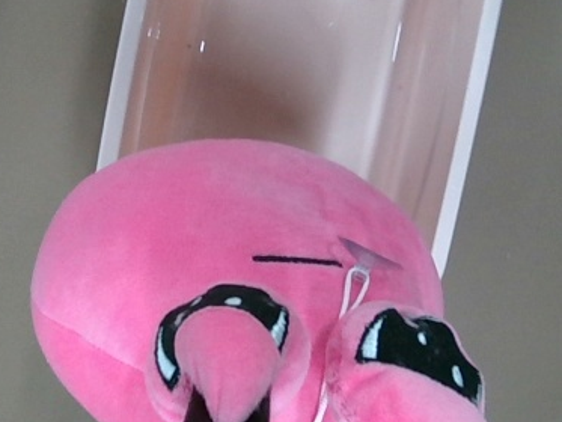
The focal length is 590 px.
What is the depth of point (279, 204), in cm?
21.8
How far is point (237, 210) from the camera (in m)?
0.22
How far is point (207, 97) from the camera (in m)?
0.51
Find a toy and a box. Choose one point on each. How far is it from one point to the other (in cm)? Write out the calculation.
Toy: at (237, 272), depth ~ 20.0 cm
Box: at (305, 17), depth ~ 50.9 cm
Difference in the image plane ~ 18.9 cm
Depth difference = 50.9 - 20.0 = 30.9 cm
Straight-line distance = sqrt(difference in the image plane**2 + depth difference**2) = sqrt(18.9**2 + 30.9**2) = 36.2 cm
